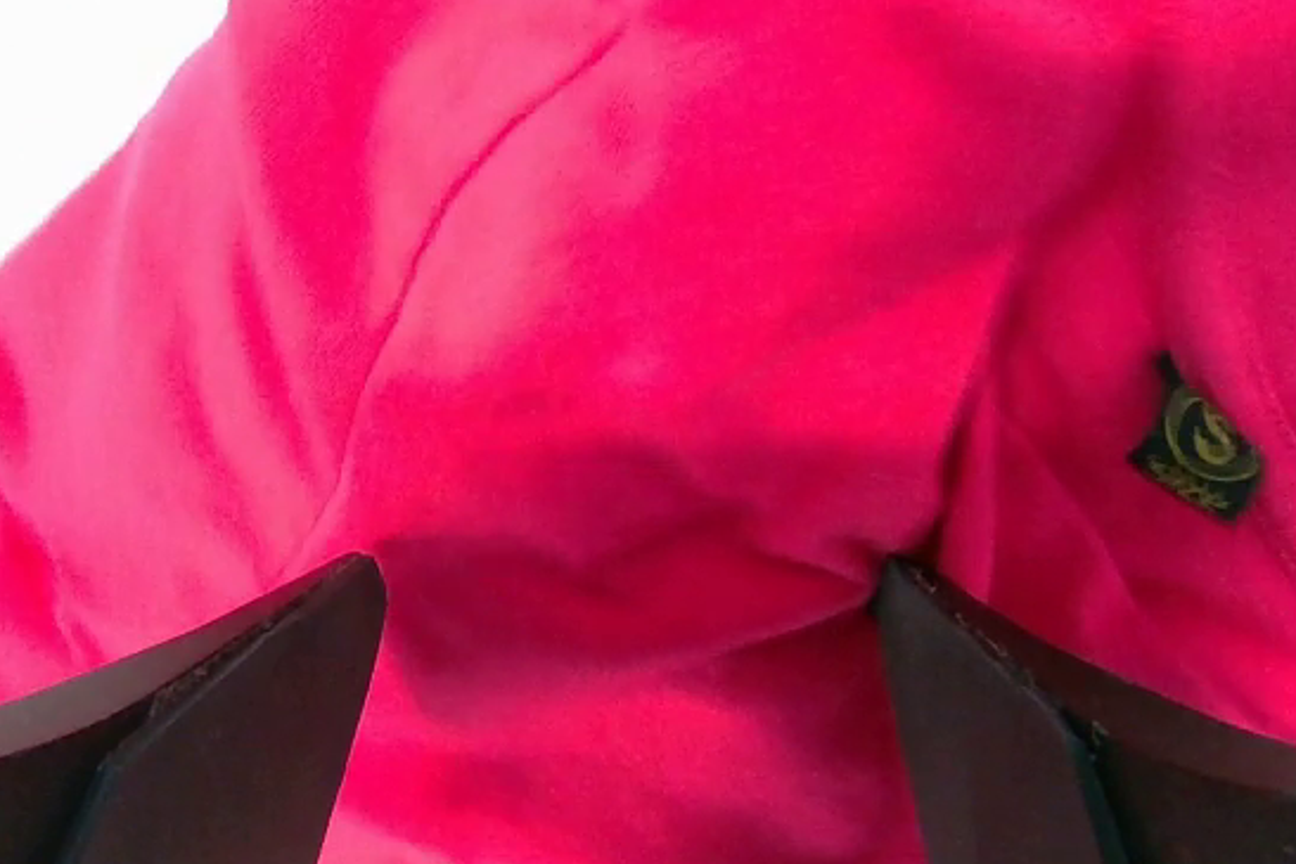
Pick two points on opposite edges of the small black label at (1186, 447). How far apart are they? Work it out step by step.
Physical size ≈ 1.2 cm
Opposite edges: (1153, 479), (1223, 415)
Apparent size = √((1223 - 1153)² + (479 - 415)²) = 95 px
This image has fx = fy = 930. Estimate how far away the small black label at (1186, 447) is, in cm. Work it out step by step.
Depth = focal length × physical size / apparent size = 930 × 1.2 / 95 = 11.7 cm
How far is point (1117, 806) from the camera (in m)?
0.073
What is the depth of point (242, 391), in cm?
15.4
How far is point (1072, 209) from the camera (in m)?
0.123
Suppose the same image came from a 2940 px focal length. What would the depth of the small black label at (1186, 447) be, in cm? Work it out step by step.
Depth = focal length × physical size / apparent size = 2940 × 1.2 / 95 = 37.1 cm
